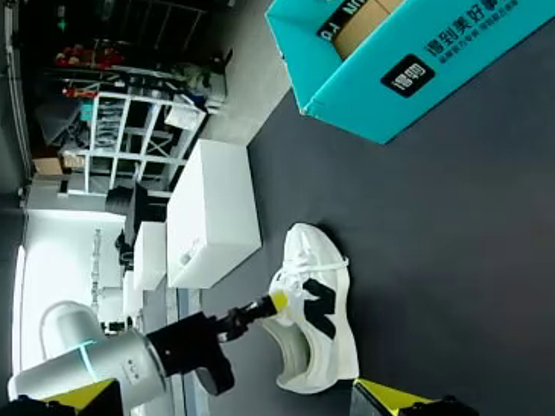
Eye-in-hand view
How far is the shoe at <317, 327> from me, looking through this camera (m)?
About 0.443 m
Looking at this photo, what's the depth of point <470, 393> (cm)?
About 27.9 cm
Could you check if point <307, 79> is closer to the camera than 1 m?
Yes
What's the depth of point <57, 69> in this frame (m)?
About 2.495 m
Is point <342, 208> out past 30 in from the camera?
No
